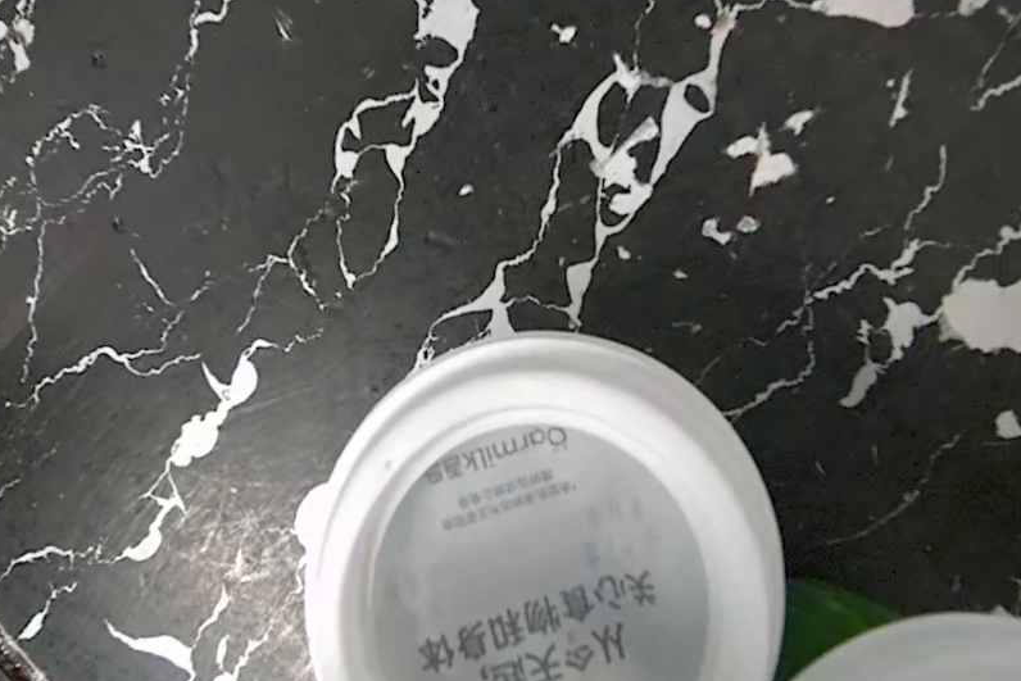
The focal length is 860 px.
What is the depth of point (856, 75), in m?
0.200
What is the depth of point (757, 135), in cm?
20.0
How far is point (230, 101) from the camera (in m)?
0.208
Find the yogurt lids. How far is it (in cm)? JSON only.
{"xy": [540, 595], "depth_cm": 13.1}
